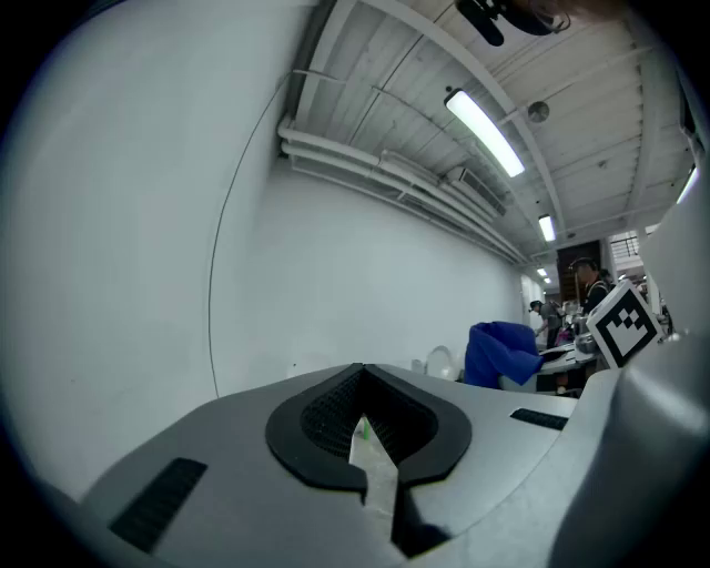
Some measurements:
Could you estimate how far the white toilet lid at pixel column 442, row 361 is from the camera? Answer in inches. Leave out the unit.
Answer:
61.2
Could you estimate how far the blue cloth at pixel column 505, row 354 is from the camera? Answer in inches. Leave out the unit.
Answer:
5.5
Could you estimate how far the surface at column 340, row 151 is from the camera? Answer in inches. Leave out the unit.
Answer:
50.1
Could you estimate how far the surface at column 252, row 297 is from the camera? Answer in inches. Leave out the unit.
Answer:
50.4
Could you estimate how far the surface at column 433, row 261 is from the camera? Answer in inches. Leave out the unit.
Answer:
89.6
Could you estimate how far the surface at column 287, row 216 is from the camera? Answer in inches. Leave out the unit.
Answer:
58.4
